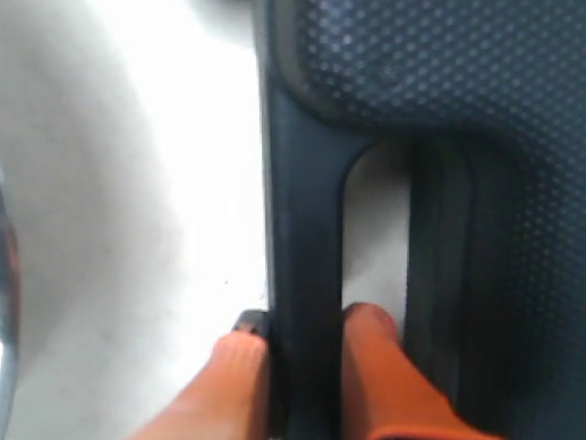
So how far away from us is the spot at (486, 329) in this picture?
Around 10.0 centimeters.
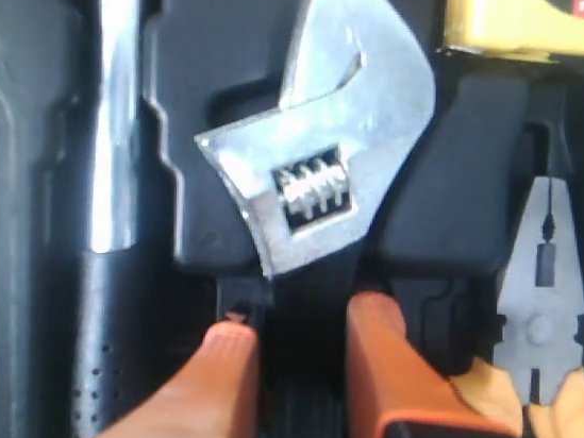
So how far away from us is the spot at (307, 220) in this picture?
Around 10.9 centimeters.
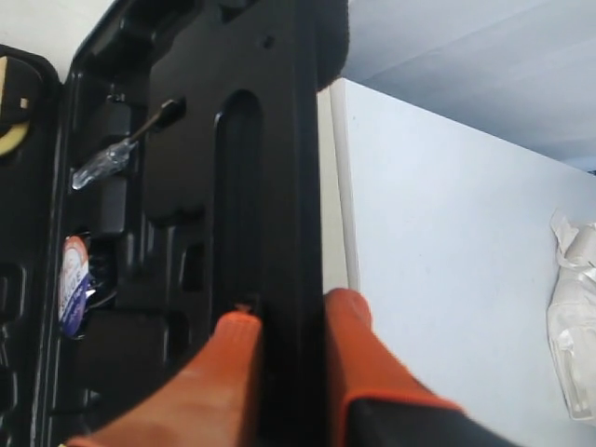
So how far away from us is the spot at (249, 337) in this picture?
Around 9.1 centimeters.
